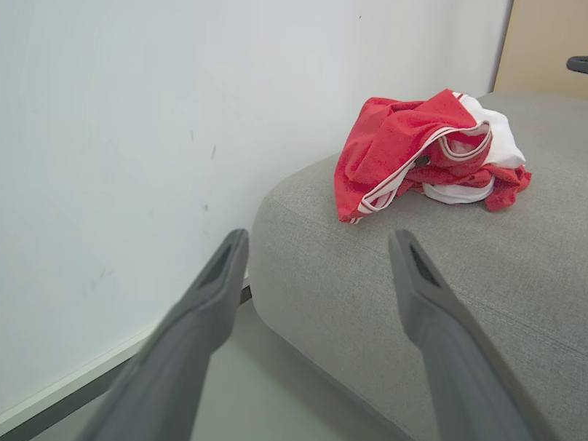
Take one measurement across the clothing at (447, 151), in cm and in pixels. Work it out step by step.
Physical span ≈ 21.4 cm
Opposite edges: (338, 161), (516, 146)
Span in pixels = √((516 - 338)² + (161 - 146)²) = 179 px
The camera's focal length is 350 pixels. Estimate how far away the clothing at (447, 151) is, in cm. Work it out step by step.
Depth = focal length · physical span / span in pixels = 350 · 21.4 / 179 = 41.8 cm
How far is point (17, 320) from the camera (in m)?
0.45
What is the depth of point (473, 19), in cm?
111.7
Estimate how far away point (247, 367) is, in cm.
63.7
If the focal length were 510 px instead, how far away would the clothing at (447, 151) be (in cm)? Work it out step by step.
Depth = focal length · physical span / span in pixels = 510 · 21.4 / 179 = 61.0 cm
